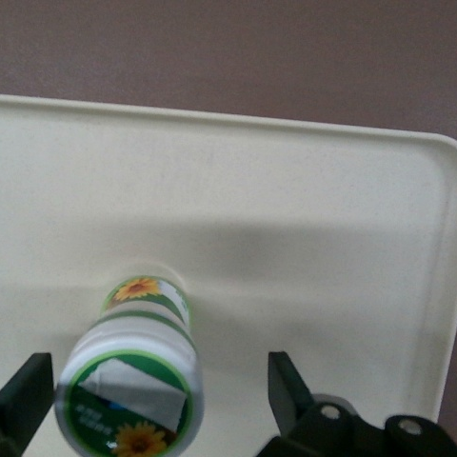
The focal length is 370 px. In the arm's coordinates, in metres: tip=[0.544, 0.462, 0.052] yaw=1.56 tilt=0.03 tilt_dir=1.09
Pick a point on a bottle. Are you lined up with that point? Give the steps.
Bottle: at (129, 400)
Spot straight below the gripper: (162, 355)
Gap right in the image ~ -0.009 m
Gap up in the image ~ 0.001 m
Image right, in the arm's axes = (cos(yaw), sin(yaw)) = (cos(1.56), sin(1.56)) = (0.011, 1.000)
Image up, in the arm's axes = (-sin(yaw), cos(yaw)) = (-1.000, 0.011)
Move = gap right * image right + gap up * image up = -0.009 * (0.011, 1.000) + 0.001 * (-1.000, 0.011) = (-0.001, -0.009) m
Goal = tip + move = (0.544, 0.462) + (-0.001, -0.009) = (0.543, 0.453) m
Length of the move = sqrt((-0.001)**2 + (-0.009)**2) = 0.009 m
Lined up (within 0.02 m)? 0.009 < 0.02, so yes
